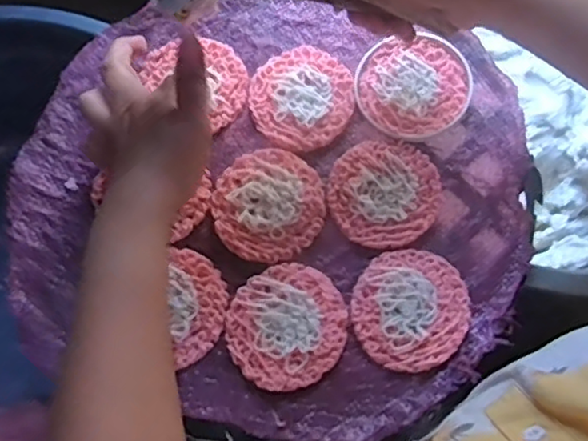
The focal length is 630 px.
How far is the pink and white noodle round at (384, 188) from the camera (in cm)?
45.5
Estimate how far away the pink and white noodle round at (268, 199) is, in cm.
45.0
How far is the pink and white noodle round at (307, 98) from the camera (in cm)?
47.4
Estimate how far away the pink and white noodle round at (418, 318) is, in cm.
42.8
